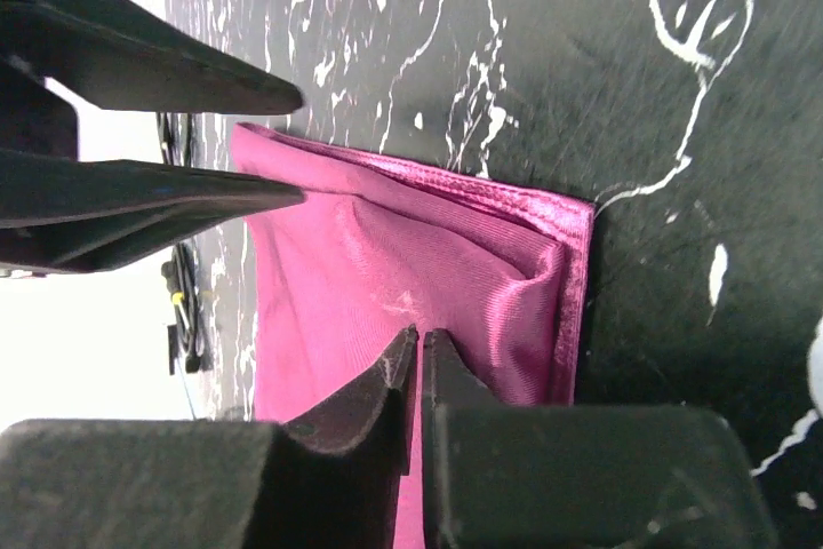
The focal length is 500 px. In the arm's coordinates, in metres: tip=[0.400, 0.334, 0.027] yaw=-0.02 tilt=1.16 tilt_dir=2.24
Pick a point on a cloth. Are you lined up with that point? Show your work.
Cloth: at (424, 246)
Spot straight below the gripper: (444, 334)
Gap right in the image ≈ -0.002 m
Gap up in the image ≈ 0.028 m
Image right, in the arm's axes = (cos(yaw), sin(yaw)) = (cos(-0.02), sin(-0.02)) = (1.000, -0.020)
Image up, in the arm's axes = (-sin(yaw), cos(yaw)) = (0.020, 1.000)
Move = gap right × image right + gap up × image up = -0.002 × (1.000, -0.020) + 0.028 × (0.020, 1.000) = (-0.001, 0.028) m
New position = tip + move = (0.400, 0.334) + (-0.001, 0.028) = (0.399, 0.362) m
Length of the move = √((-0.001)² + 0.028²) = 0.028 m
Lined up (within 0.02 m)? 0.028 ≥ 0.02, so no
